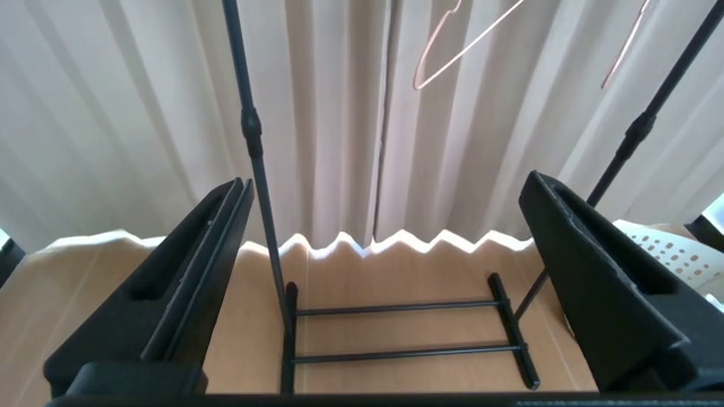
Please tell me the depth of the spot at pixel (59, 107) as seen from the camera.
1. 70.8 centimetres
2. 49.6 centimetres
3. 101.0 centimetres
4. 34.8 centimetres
3
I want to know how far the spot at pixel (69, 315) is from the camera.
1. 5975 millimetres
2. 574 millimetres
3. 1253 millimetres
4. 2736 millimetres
3
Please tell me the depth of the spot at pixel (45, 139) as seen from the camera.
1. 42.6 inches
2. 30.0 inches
1
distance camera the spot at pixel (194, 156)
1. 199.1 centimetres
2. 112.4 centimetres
2
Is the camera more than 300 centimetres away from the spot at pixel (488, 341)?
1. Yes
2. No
2
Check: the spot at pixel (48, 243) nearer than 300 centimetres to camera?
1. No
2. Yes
2
